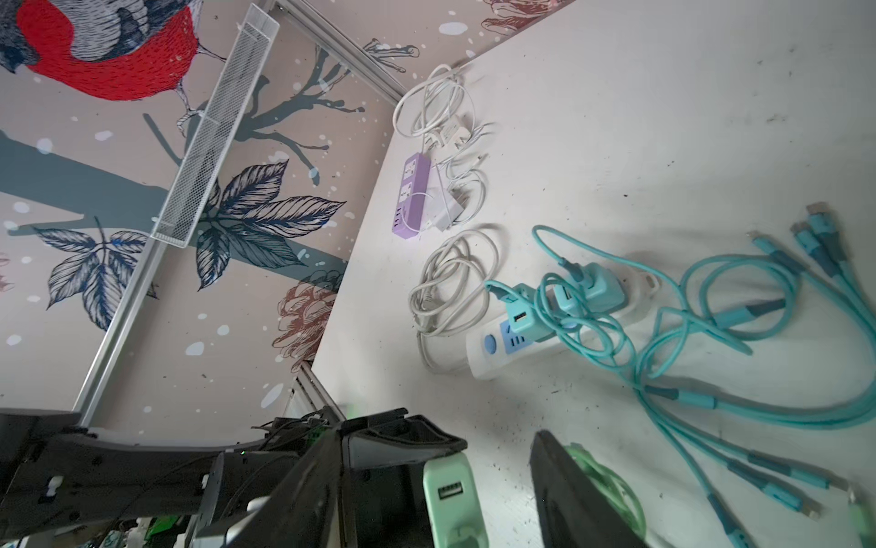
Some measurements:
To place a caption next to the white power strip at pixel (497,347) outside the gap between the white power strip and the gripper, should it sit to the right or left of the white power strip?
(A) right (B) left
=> (A)
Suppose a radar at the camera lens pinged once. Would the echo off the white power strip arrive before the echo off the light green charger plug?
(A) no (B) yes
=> (A)
